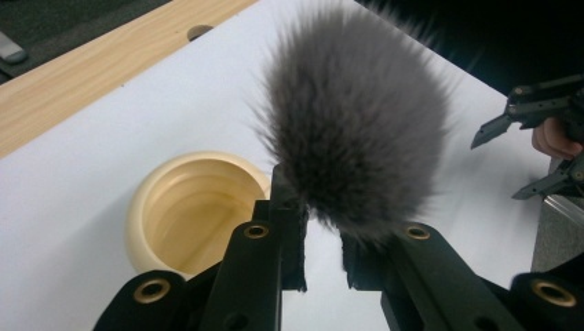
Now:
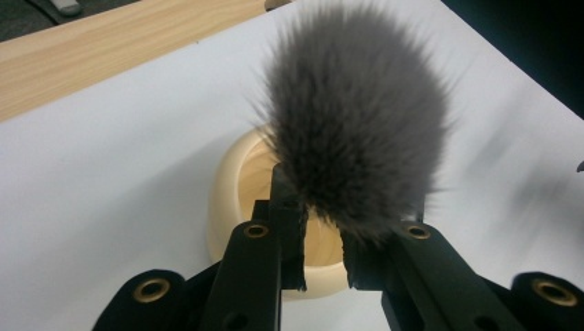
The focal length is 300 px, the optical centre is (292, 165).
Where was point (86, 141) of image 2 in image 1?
[25, 197]
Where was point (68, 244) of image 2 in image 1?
[18, 294]
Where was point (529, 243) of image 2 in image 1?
[451, 211]
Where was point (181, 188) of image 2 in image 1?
[121, 223]
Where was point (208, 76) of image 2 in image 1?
[136, 115]
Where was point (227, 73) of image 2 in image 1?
[154, 109]
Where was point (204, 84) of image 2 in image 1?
[133, 124]
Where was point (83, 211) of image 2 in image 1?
[30, 262]
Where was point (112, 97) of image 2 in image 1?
[45, 152]
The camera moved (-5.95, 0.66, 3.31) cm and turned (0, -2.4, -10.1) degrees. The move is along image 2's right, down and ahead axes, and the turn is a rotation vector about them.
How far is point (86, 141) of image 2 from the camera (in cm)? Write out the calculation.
Same point in image 1: (25, 197)
Lens distortion: small
Corrected for the turn = (25, 197) rotated by (0, 2.4, 10.1) degrees = (45, 151)
Shift in x = 45 − 86 = -41 px
Pixels from centre = 45 − 292 = -247 px
Depth = (focal length × move right − pixels from centre × move ahead) / shift = (300 × (-5.95) − (-247) × 3.31) / (-41) = (-1785 − (-817.57)) / (-41) = -967.43 / (-41) = 23.6 cm
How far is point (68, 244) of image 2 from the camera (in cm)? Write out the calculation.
Same point in image 1: (18, 294)
Lens distortion: small
Corrected for the turn = (18, 294) rotated by (0, 2.4, 10.1) degrees = (23, 242)
Shift in x = 23 − 68 = -45 px
Pixels from centre = 23 − 292 = -269 px
Depth = (focal length × move right − pixels from centre × move ahead) / shift = (300 × (-5.95) − (-269) × 3.31) / (-45) = (-1785 − (-890.39)) / (-45) = -894.61 / (-45) = 19.9 cm
